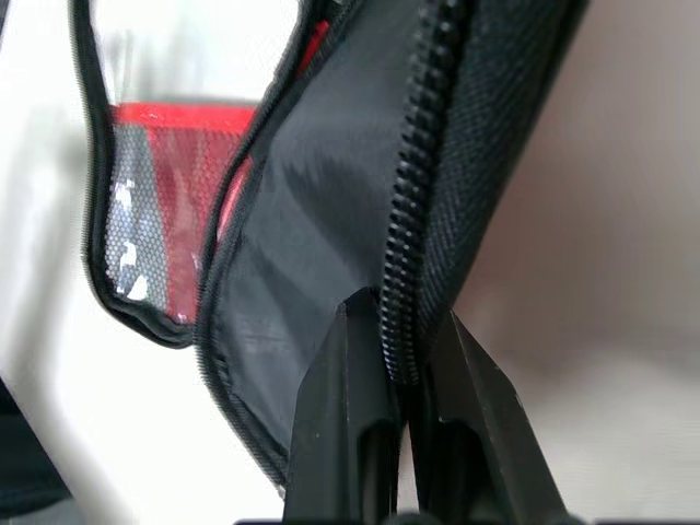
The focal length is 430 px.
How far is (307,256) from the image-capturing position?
119 mm

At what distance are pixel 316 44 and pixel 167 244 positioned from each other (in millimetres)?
113

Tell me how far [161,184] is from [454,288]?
175 millimetres

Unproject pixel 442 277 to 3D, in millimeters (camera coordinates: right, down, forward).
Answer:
(14, 2, 62)

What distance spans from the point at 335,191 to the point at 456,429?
0.069 meters

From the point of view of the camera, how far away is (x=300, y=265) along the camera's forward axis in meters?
0.121

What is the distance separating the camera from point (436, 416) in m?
0.060

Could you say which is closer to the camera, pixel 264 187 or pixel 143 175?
pixel 264 187

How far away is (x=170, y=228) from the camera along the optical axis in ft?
0.651

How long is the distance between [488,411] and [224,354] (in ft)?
0.345

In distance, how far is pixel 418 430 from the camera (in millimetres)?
65

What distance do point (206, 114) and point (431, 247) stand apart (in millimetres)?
164

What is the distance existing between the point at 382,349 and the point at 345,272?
40 millimetres

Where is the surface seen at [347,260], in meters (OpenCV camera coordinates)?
(0.001, 0.000, 0.106)

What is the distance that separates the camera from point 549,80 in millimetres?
61

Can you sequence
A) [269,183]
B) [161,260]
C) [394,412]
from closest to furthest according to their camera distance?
[394,412], [269,183], [161,260]

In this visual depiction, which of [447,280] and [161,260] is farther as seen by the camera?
[161,260]

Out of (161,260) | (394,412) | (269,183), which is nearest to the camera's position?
(394,412)

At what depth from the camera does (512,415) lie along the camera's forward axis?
0.205 ft

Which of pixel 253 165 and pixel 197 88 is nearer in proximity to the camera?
pixel 253 165

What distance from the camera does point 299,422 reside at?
6.3 cm

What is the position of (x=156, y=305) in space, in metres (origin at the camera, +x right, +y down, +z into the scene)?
(-0.090, 0.021, 0.209)

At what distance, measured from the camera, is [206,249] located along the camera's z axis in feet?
0.563
